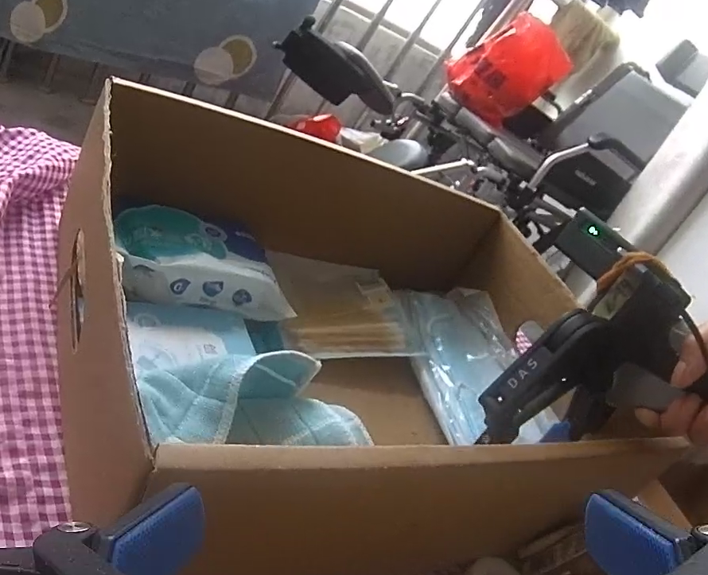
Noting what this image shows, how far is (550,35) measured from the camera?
1364 millimetres

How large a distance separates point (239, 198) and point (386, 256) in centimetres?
14.9

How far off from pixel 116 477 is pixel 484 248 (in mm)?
427

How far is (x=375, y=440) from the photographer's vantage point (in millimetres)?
366

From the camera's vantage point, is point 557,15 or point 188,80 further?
point 557,15

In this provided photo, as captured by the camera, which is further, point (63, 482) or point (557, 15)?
point (557, 15)

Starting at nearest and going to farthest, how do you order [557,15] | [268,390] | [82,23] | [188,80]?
1. [268,390]
2. [82,23]
3. [188,80]
4. [557,15]

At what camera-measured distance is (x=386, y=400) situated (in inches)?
15.81

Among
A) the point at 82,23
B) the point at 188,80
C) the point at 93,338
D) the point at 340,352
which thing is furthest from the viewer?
the point at 188,80

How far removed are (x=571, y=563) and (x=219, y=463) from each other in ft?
0.80

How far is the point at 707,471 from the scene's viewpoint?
1206mm

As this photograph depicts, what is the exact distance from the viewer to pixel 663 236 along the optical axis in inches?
43.38

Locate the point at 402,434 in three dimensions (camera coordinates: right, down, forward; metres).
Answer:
(0.032, 0.097, 0.385)

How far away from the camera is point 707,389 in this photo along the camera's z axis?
1.014ft

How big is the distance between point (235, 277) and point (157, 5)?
4.636 ft

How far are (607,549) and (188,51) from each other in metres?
1.71

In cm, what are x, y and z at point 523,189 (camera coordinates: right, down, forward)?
(37.4, -22.4, 129.1)

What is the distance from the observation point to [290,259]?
460 millimetres

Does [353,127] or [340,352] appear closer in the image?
[340,352]

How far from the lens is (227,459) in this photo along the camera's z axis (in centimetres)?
16.3

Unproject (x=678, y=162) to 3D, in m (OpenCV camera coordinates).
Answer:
(0.666, -0.276, 1.096)

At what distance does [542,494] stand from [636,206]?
1079 millimetres

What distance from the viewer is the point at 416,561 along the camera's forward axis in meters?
0.28
